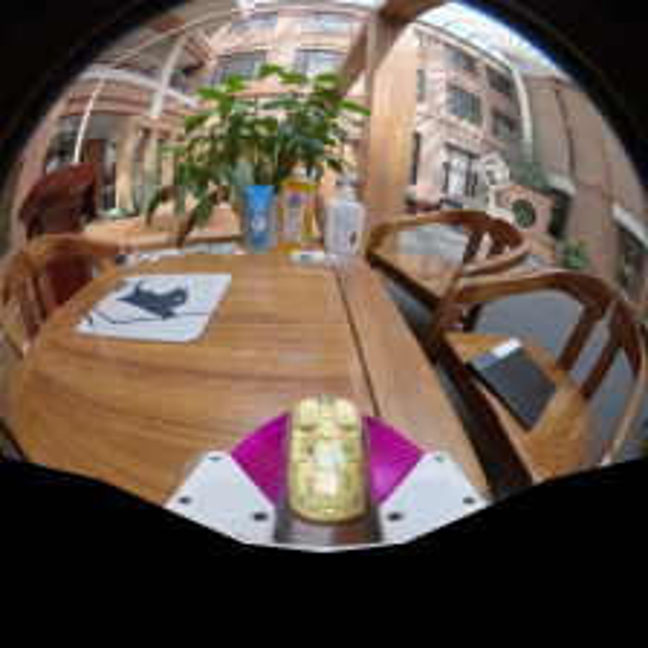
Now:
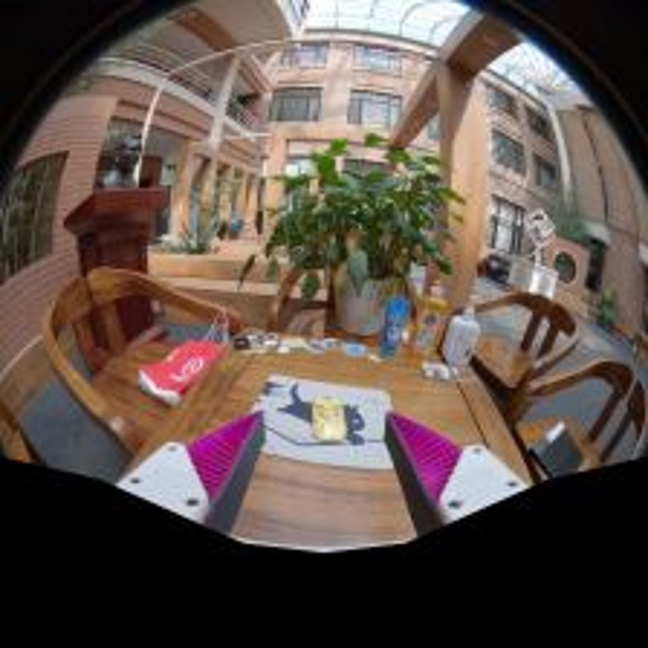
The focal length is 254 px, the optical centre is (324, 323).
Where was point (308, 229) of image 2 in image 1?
[211, 163]
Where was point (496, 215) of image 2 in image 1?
[447, 161]
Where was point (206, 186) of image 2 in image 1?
[148, 155]
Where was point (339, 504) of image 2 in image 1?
[117, 375]
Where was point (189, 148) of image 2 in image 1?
[130, 123]
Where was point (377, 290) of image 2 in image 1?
hidden
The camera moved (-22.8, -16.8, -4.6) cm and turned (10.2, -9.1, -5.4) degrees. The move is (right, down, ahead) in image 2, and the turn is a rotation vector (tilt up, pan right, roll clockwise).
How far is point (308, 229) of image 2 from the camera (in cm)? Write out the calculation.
Match in image 1: (211, 163)
Lens distortion: too large to triangulate
Depth ≈ 118.2 cm
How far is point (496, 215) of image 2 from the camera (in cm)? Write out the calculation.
Match in image 1: (447, 161)
Lens distortion: too large to triangulate
Depth ≈ 609.5 cm
